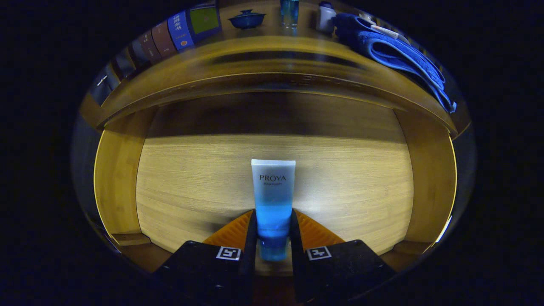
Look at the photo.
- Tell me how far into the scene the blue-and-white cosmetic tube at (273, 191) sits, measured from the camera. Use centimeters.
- ~11.8 centimeters.
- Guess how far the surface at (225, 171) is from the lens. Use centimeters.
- ~15.3 centimeters.
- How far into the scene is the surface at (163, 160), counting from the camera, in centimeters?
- ~15.9 centimeters.
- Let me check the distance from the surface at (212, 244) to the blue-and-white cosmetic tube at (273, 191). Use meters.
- ~0.072 meters.
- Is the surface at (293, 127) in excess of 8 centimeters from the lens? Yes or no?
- Yes.
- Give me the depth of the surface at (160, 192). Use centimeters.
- ~14.7 centimeters.
